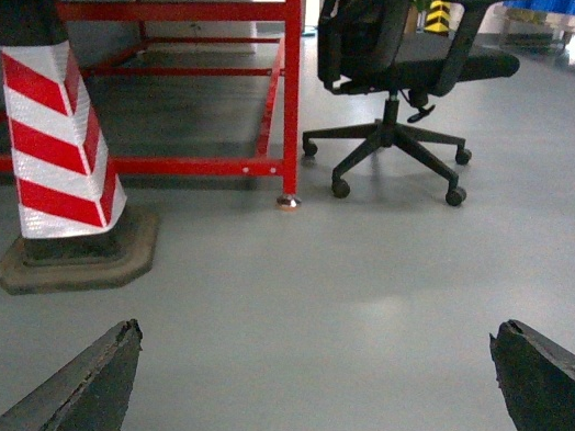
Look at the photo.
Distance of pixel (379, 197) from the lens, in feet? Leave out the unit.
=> 4.8
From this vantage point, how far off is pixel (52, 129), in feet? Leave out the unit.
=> 3.1
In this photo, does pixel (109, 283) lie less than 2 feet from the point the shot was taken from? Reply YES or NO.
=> NO
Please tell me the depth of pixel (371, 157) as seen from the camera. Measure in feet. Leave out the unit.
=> 5.8
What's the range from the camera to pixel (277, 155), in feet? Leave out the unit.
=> 5.8
